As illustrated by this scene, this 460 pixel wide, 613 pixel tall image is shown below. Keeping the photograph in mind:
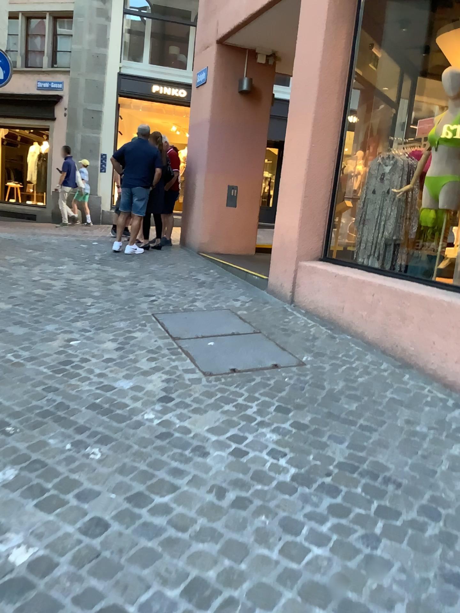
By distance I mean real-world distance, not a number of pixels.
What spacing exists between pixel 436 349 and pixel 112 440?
2067mm

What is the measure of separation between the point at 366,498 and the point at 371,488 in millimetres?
77

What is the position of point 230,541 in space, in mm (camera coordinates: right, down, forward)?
(3, 803, 1686)

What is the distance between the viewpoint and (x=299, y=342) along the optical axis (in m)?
3.81

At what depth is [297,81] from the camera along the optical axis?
456 cm

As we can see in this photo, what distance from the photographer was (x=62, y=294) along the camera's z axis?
15.7 ft

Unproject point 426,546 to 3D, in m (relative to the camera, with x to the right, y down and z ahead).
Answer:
(0.68, 0.84, 1.74)

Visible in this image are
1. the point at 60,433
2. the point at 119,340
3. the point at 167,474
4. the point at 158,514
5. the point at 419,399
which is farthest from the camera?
the point at 119,340

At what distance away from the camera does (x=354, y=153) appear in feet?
15.6

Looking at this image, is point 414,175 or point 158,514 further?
point 414,175

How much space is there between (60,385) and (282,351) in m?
1.53

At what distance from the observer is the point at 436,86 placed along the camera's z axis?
3.83 meters

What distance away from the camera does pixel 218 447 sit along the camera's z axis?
228 cm

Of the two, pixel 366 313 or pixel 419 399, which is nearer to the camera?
pixel 419 399

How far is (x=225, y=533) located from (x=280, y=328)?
248 cm

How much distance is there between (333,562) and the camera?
162cm

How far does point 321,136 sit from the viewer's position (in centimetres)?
462

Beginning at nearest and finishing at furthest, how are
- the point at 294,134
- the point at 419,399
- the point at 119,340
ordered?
the point at 419,399 → the point at 119,340 → the point at 294,134

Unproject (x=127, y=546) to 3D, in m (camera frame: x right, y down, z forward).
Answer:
(-0.33, 0.79, 1.63)

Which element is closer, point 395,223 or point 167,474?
point 167,474

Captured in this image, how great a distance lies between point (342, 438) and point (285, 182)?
2.97 meters

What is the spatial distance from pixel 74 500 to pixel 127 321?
2.32 m

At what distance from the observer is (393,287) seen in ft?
11.8
